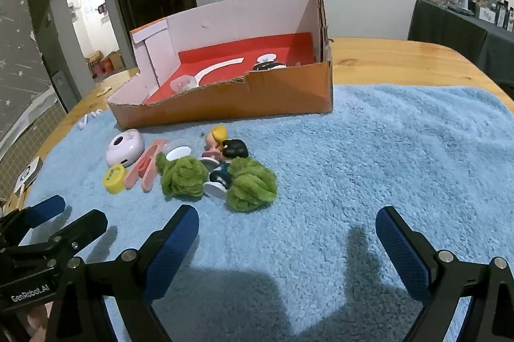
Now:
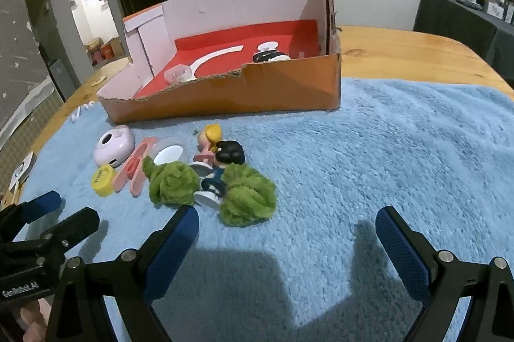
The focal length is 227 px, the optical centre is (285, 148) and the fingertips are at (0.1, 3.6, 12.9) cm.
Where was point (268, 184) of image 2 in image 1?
[270, 173]
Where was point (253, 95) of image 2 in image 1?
[254, 100]
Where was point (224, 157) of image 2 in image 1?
[230, 153]
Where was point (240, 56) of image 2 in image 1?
[240, 67]
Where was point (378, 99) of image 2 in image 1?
[368, 103]
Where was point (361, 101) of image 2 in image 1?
[352, 104]
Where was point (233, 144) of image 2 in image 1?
[238, 142]
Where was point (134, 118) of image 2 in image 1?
[143, 123]
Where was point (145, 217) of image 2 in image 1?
[156, 209]
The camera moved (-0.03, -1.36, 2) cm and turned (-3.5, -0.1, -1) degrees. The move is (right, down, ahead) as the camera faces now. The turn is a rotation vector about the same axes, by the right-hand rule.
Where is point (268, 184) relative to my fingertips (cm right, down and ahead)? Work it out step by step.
Match in image 1: (270, 173)
Lens distortion: small
With the camera's turn undone = (270, 173) rotated by (3.5, 0.1, 1) degrees = (270, 159)
Parallax in y = 159 − 184 = -25 px
Pixels from centre = 159 − 148 = 11 px
Depth = (focal length × move down − pixels from centre × move ahead) ÷ parallax = (227 × (-1.36) − 11 × 2) ÷ (-25) = (-308.72 − 22) ÷ (-25) = -330.72 ÷ (-25) = 13.2 cm
Right of the camera = (x − centre x) × depth ÷ focal length = (268 − 285) × 13.2 ÷ 227 = -1.0 cm
Down from the camera = (y − centre y) × depth ÷ focal length = (184 − 148) × 13.2 ÷ 227 = 2.1 cm
Offset = (right, down, depth) − fingertips = (-1.0, 2.1, 13.2) − (0.1, 3.6, 12.9) = (-1.1, -1.5, 0.3) cm
Between the fingers? maybe
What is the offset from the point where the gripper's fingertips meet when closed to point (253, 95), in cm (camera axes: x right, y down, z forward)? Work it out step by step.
Match in image 1: (254, 100)
Lens distortion: small
With the camera's turn undone = (254, 100) rotated by (3.5, 0.1, 1) degrees = (255, 85)
Parallax in y = 85 − 95 = -10 px
Pixels from centre = 85 − 148 = -63 px
Depth = (focal length × move down − pixels from centre × move ahead) ÷ parallax = (227 × (-1.36) − (-63) × 2) ÷ (-10) = (-308.72 − (-126)) ÷ (-10) = -182.72 ÷ (-10) = 18.3 cm
Right of the camera ≈ -2.7 cm
Down from the camera ≈ -4.5 cm
Offset = (right, down, depth) − fingertips = (-2.7, -4.5, 18.3) − (0.1, 3.6, 12.9) = (-2.8, -8.1, 5.4) cm
Between the fingers? no
